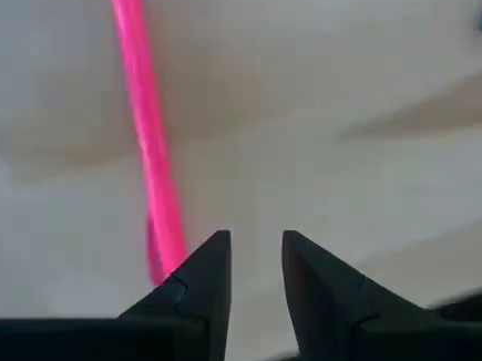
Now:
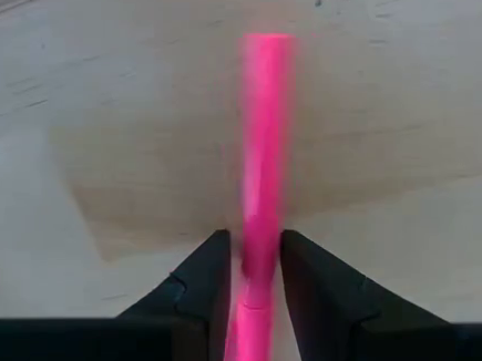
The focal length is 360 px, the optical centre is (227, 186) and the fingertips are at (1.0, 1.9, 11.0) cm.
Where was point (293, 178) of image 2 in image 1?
[170, 111]
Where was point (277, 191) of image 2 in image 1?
[159, 120]
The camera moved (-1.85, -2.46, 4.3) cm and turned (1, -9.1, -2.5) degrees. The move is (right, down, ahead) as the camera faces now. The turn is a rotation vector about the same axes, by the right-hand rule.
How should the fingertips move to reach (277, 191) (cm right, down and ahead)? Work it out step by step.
Match in image 1: (159, 120)
Lens distortion: small
With the camera's turn undone = (159, 120) rotated by (-1, 9.1, 2.5) degrees = (220, 126)
Shift in y = 126 - 191 = -65 px
Pixels from centre = 126 - 186 = -60 px
Depth = (focal length * move down - pixels from centre * move ahead) / shift = (360 * (-2.46) - (-60) * 4.3) / (-65) = (-885.6 - (-258)) / (-65) = -627.6 / (-65) = 9.7 cm
Right of the camera = (x - centre x) * depth / focal length = (277 - 227) * 9.7 / 360 = 1.3 cm
Down from the camera = (y - centre y) * depth / focal length = (191 - 186) * 9.7 / 360 = 0.1 cm
From the fingertips = (right, down, depth) - fingertips = (1.3, 0.1, 9.7) - (1.0, 1.9, 11.0) = (0.3, -1.8, -1.3) cm
Would closing now pinch that exact spot? no
